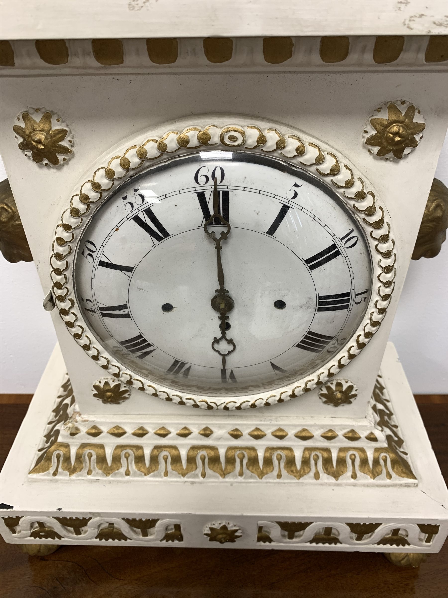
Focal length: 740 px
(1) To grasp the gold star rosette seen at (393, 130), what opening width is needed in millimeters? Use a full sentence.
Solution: The gold star rosette seen at (393, 130) is roughly 38 millimetres across.
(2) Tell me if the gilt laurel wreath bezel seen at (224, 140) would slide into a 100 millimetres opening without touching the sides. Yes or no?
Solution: No.
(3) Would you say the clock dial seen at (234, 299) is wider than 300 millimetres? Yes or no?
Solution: No.
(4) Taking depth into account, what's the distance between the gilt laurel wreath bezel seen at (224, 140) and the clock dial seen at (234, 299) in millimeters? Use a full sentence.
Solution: A straight line from the gilt laurel wreath bezel seen at (224, 140) to the clock dial seen at (234, 299) would be 109 millimetres long.
